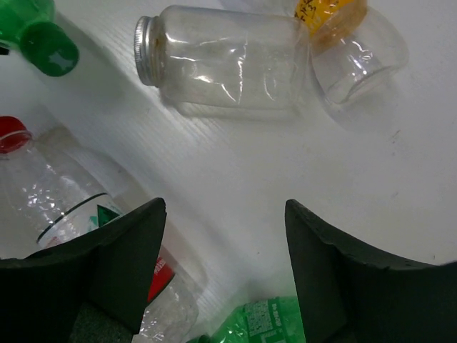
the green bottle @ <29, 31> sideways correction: left by 0.139 m
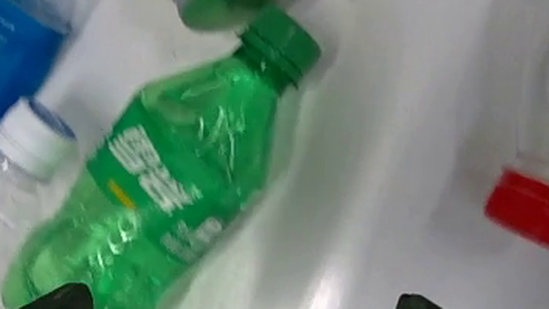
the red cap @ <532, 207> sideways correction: right by 0.096 m
